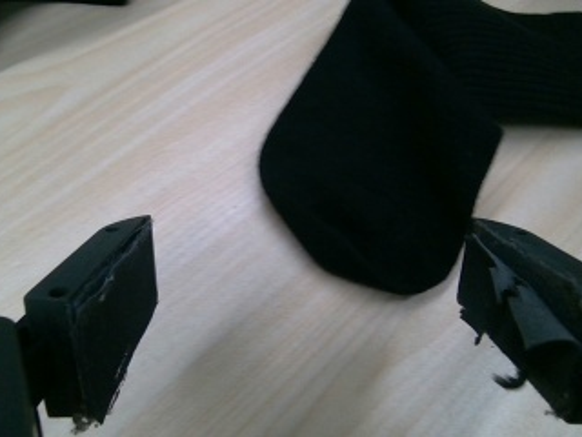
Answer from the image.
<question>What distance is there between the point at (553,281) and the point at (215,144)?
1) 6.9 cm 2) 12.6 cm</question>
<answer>2</answer>
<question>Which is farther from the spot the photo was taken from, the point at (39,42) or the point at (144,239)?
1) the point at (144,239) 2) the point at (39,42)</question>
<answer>2</answer>
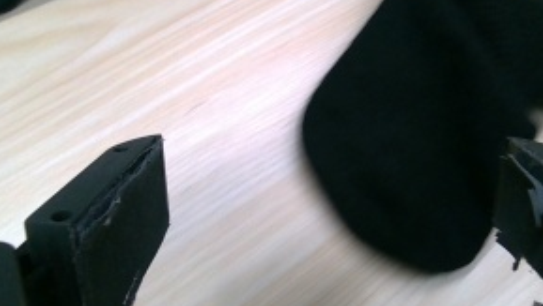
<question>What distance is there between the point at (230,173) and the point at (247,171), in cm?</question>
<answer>0.6 cm</answer>
